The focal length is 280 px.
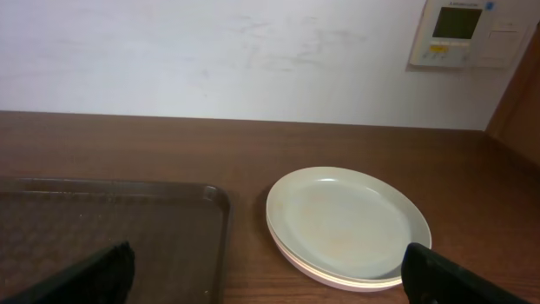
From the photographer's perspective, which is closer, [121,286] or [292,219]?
[121,286]

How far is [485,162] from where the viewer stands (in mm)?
530

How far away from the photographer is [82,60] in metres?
0.543

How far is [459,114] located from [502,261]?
0.425 metres

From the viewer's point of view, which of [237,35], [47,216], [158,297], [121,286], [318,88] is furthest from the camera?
[318,88]

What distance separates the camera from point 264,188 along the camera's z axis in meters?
0.411

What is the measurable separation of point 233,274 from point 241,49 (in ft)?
1.387

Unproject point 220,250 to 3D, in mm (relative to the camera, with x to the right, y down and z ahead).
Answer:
(-54, 107, 305)

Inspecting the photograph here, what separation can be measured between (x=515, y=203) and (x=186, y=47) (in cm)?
61.4

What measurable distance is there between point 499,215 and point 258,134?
16.02 inches

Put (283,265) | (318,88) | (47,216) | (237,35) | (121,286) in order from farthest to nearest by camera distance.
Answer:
(318,88)
(237,35)
(47,216)
(283,265)
(121,286)

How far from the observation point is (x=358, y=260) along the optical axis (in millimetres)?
302

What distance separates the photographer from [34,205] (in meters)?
0.343

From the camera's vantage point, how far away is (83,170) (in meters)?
0.415

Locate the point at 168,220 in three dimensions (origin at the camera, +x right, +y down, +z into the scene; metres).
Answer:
(-0.122, 0.082, 0.338)

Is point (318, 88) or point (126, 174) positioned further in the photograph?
point (318, 88)

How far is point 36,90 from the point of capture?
565 mm

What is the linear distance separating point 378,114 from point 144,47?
512mm

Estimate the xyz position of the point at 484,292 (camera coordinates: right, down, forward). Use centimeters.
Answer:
(4.8, 3.1, 6.2)

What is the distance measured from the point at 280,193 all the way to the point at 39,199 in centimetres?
30.9

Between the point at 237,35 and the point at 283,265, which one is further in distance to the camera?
the point at 237,35

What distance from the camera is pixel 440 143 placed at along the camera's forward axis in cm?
58.8

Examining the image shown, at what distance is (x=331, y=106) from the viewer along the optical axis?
0.623 m
